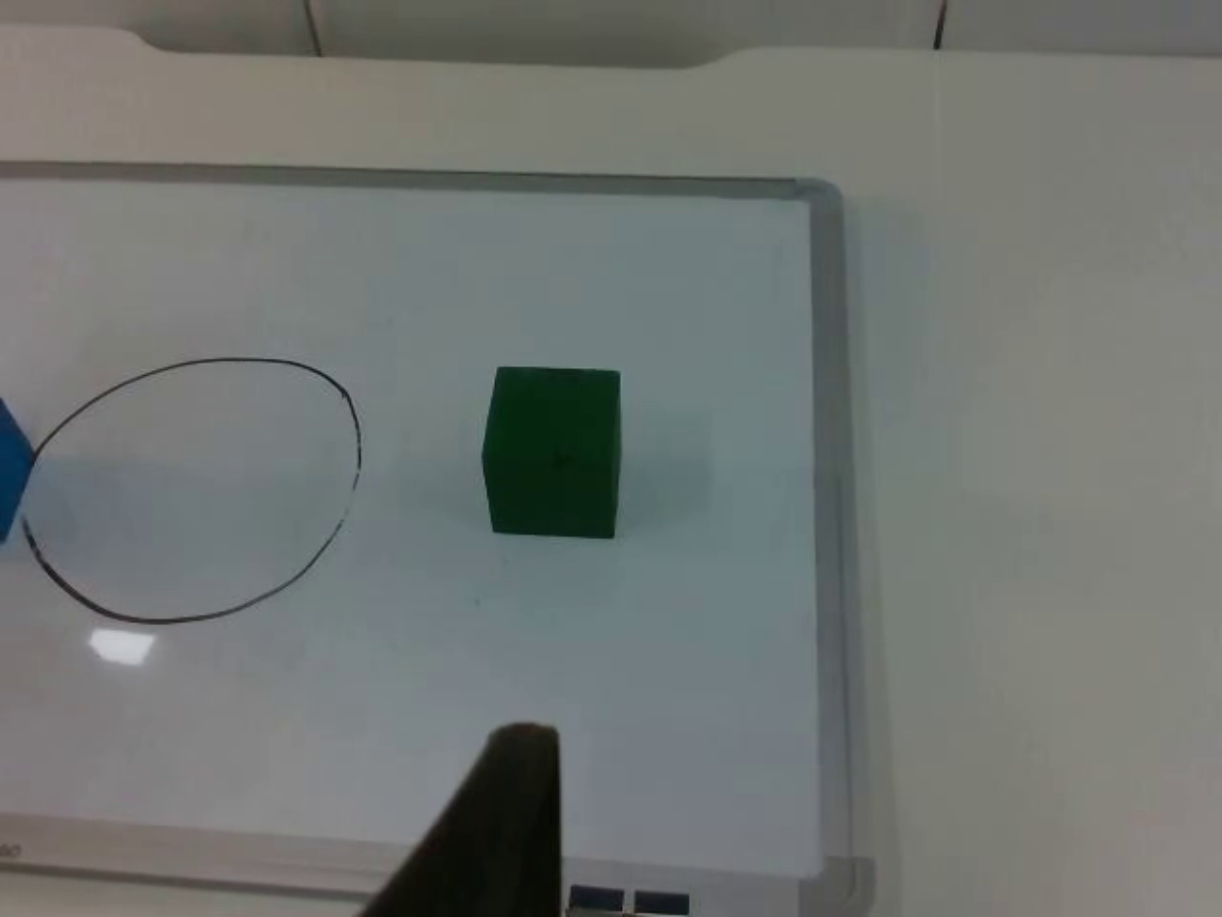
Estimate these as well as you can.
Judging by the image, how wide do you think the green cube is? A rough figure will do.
2 inches
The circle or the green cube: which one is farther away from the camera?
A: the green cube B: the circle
B
